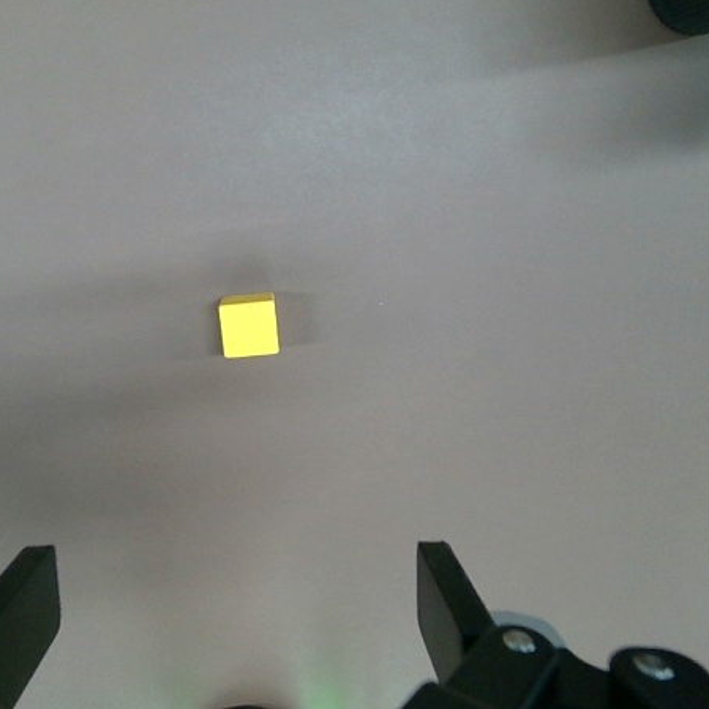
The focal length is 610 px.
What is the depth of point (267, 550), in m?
0.652
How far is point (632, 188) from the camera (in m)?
0.571
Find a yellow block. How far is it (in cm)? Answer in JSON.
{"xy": [248, 321], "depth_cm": 54.2}
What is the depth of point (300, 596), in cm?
66.6
